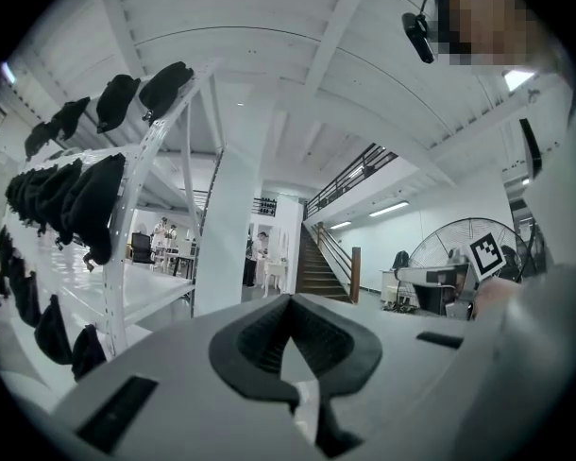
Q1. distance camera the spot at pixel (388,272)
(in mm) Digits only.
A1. 2982

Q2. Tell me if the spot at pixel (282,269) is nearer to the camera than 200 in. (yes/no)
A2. yes

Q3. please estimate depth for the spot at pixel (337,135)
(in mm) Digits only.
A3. 4507

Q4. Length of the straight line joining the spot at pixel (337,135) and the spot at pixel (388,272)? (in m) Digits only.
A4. 4.853

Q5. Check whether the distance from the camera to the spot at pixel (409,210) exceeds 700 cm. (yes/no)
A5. no

